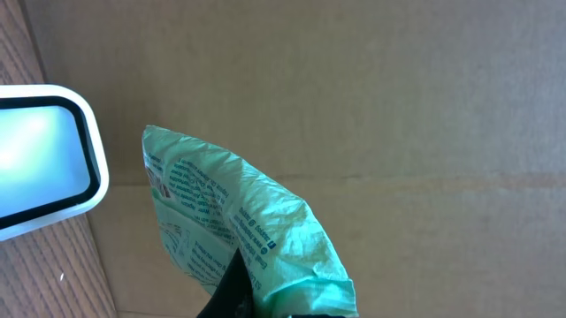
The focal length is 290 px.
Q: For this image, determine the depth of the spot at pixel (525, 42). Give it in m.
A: around 0.160 m
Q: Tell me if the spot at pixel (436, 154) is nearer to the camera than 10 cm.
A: no
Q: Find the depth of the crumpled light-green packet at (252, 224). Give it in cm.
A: around 7.8 cm
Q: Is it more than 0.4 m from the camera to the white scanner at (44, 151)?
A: no
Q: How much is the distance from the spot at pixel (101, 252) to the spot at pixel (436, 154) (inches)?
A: around 12.8 in
